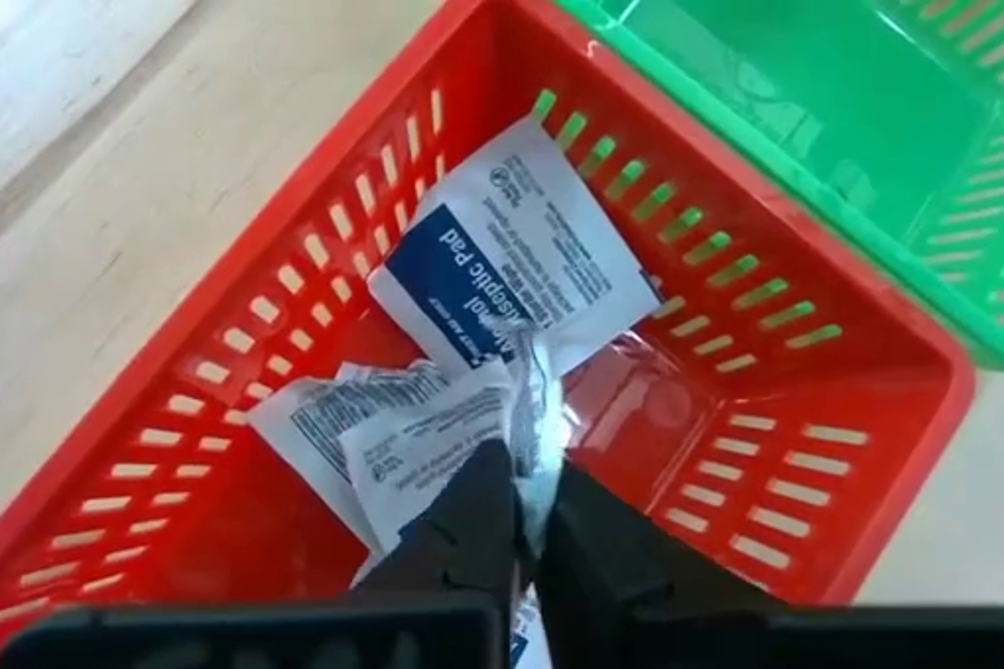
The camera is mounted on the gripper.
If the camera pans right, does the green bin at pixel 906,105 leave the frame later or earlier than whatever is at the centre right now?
Later
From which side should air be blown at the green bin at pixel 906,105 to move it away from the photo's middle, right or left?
Left
